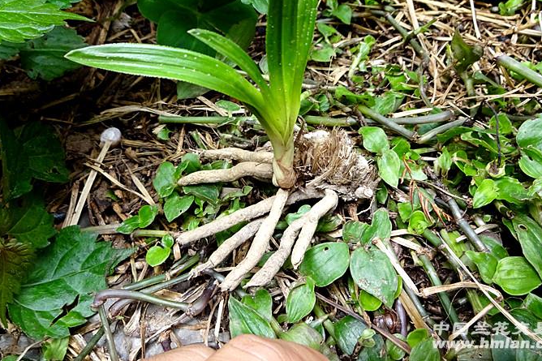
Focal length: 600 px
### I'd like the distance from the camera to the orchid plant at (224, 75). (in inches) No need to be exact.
It's 8 in away.

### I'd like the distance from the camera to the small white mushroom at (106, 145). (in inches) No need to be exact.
It's 11 in away.

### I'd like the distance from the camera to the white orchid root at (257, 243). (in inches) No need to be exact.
It's 9 in away.

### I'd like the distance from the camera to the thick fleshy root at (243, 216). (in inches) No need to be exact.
It's 10 in away.

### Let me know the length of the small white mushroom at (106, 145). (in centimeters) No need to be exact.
I'd guess 5 cm.

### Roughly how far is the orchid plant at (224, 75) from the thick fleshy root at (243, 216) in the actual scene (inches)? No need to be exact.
I get 3 in.

